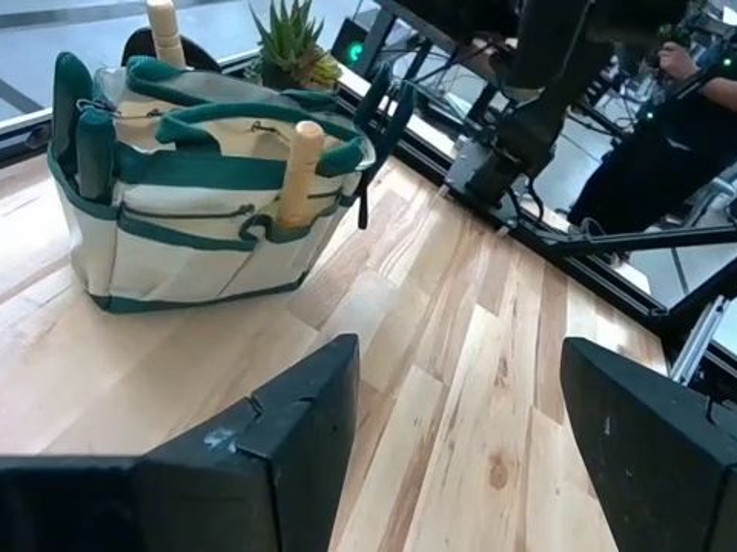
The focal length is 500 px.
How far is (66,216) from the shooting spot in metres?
0.350

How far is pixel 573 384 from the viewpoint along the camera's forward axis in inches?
3.72

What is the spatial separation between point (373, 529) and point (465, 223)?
47.1 cm

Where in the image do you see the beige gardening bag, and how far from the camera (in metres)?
[198,200], 0.307 metres

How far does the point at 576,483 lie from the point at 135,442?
38.4 centimetres

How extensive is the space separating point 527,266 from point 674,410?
2.227 ft

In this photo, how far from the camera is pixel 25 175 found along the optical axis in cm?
42.2

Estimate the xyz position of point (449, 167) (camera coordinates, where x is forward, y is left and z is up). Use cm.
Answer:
(78.0, -12.8, 17.1)

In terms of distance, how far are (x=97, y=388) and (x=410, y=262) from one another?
34.8 cm

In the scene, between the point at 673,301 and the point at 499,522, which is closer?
the point at 499,522

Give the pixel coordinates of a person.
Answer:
[720,106]

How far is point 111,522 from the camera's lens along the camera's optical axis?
0.037 meters

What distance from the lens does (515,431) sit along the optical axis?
472 mm

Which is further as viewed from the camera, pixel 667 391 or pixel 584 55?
pixel 584 55

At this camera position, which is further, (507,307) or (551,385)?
(507,307)

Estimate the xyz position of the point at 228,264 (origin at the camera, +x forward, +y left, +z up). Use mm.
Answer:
(349, 95, 8)

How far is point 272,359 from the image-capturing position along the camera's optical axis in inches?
16.00

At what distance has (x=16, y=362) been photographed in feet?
1.059

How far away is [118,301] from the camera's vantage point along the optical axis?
0.361 metres
